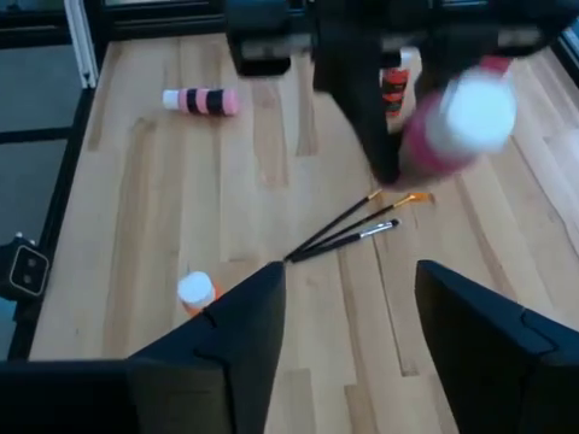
In this picture, how far from the camera is pixel (313,333)?
(A) 21 centimetres (B) 40 centimetres
(B)
Out of pixel (126,147) and pixel (573,316), which is closer in?
(A) pixel (573,316) (B) pixel (126,147)
(A)
How do pixel (475,376) and pixel (314,327) compare, which is closer to the camera?
(A) pixel (314,327) (B) pixel (475,376)
(B)
From where this photo was taken, how far away is pixel (382,303)?
(A) 58 centimetres (B) 41 centimetres
(B)
How far does the camera sit from pixel (293,411)?
(A) 36 centimetres (B) 136 centimetres (C) 262 centimetres (D) 70 centimetres
(A)
I'd like to know the distance between pixel (314,327) and pixel (293,411).
(A) 8 centimetres (B) 5 centimetres
(A)
Please compute the straight-line distance between pixel (126,147) and pixel (573,316).
(A) 30 centimetres (B) 112 centimetres (C) 217 centimetres (D) 57 centimetres
(D)
